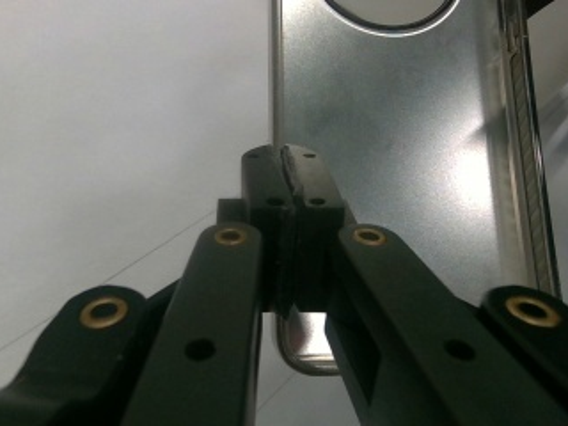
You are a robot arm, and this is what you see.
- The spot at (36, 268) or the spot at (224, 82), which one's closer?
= spot at (36, 268)
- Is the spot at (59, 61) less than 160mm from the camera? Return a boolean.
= false
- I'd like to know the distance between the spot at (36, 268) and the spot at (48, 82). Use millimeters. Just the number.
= 144
